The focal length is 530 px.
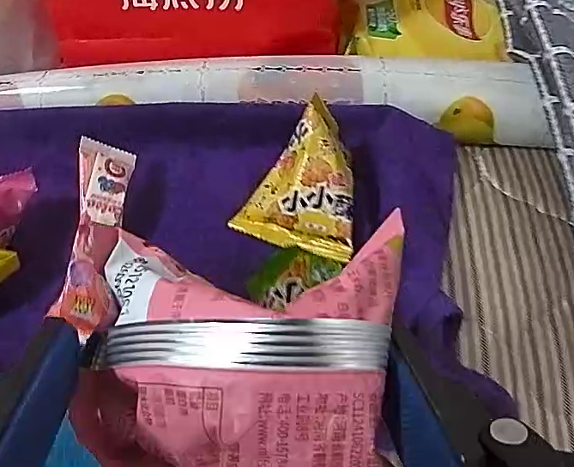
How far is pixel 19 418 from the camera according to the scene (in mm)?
79

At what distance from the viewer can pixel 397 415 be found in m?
0.095

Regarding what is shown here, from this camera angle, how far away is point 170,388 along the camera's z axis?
96 mm

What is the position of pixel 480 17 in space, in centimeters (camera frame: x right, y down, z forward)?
(17.1, -18.1, 40.7)

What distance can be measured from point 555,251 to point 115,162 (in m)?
0.287

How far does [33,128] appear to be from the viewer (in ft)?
1.155

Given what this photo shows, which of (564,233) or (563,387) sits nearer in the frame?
(563,387)

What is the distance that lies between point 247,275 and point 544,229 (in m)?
0.198

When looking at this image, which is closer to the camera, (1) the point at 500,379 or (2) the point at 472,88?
(1) the point at 500,379

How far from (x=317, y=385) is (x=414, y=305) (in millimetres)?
164

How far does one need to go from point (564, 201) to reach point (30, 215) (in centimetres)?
37.2

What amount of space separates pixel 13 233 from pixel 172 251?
4.48 inches

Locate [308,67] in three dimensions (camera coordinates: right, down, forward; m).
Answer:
(0.016, -0.111, 0.344)

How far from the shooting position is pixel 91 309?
0.883ft

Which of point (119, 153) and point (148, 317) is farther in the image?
point (119, 153)

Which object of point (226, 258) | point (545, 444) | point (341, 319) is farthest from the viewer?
point (226, 258)

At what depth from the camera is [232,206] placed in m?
0.326

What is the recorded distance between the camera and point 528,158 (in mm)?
366

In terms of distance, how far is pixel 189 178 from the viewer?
0.343m

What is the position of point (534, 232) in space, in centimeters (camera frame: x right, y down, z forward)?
(16.5, 0.2, 32.4)

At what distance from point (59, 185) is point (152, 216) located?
0.078m

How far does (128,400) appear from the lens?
102mm

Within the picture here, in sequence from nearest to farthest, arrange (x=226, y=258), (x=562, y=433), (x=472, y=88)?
(x=562, y=433) → (x=226, y=258) → (x=472, y=88)
